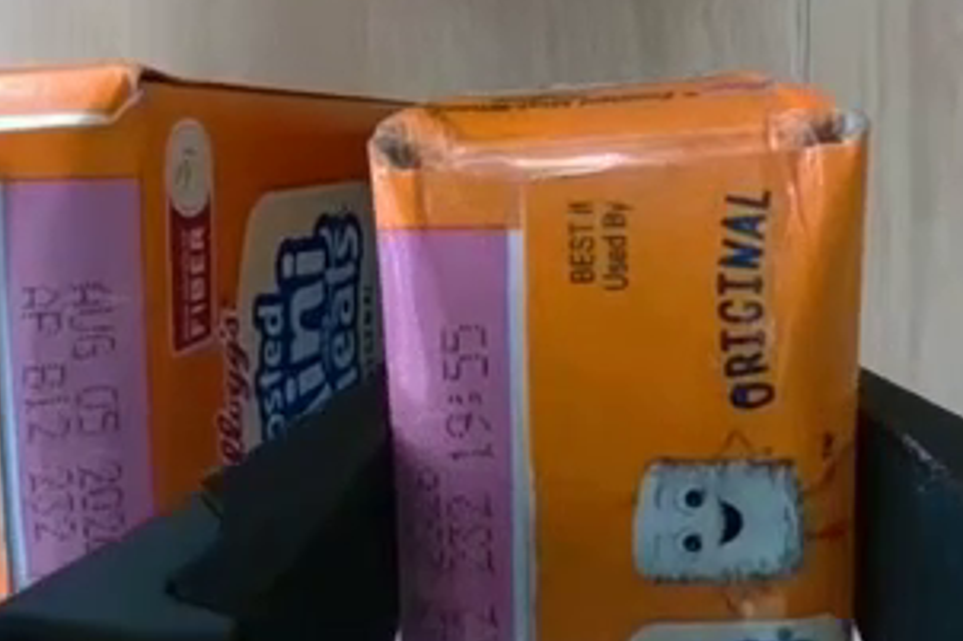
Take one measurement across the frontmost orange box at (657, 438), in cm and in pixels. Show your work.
Actual size ≈ 3.8 cm
Endpoints: (396, 438), (852, 438)
Size in pixels = 852 − 396 = 456 px
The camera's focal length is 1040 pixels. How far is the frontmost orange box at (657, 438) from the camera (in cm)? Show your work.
Distance from the camera = focal length × actual size / size in pixels = 1040 × 3.8 / 456 = 8.7 cm
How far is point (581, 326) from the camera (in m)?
0.085
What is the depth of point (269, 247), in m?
0.124
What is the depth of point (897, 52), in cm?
33.8
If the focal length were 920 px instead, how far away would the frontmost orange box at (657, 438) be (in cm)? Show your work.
Distance from the camera = focal length × actual size / size in pixels = 920 × 3.8 / 456 = 7.7 cm
